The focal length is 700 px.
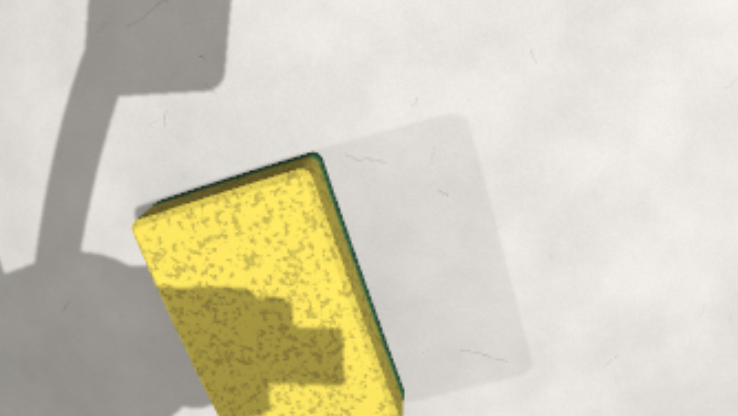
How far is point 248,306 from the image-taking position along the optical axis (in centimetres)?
23.1

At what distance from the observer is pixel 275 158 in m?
0.239

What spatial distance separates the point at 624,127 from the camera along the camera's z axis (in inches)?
8.80

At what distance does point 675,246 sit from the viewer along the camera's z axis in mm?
235

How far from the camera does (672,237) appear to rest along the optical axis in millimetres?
234

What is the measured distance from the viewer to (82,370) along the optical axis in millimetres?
277

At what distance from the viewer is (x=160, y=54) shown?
0.231 m

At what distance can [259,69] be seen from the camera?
0.230 metres
